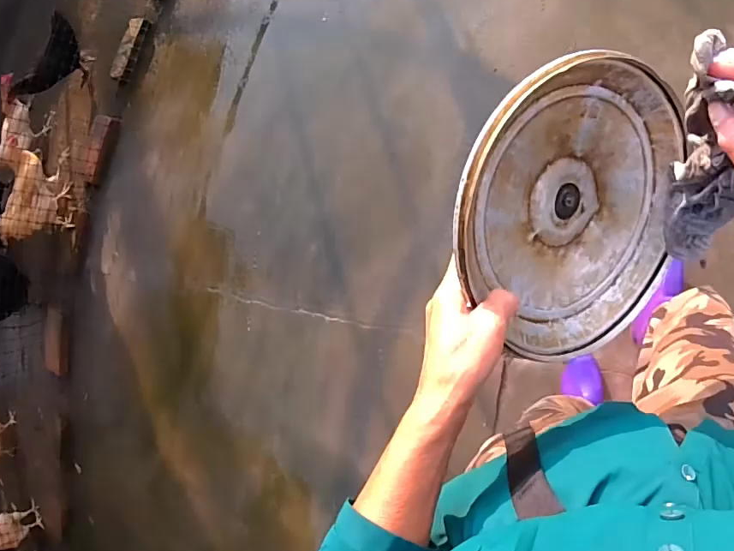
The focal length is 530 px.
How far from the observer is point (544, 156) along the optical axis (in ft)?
1.28

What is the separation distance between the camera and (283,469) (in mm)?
1418

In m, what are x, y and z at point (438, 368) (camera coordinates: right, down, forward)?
(0.047, 0.062, 0.343)

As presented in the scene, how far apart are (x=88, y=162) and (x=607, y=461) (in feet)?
6.29

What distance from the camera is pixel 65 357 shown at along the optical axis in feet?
5.78

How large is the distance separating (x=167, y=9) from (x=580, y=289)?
73.95 inches

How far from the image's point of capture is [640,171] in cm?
43.0

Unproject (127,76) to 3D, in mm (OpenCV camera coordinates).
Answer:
(-923, -717, 1687)

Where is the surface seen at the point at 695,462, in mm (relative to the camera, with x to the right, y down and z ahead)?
(223, 130, 297)

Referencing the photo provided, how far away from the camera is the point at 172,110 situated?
1.63m

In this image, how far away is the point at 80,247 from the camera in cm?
175.5

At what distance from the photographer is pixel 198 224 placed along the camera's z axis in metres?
1.58

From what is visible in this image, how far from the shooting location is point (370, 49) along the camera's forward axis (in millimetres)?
1348

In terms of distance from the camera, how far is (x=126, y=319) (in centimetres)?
168.3
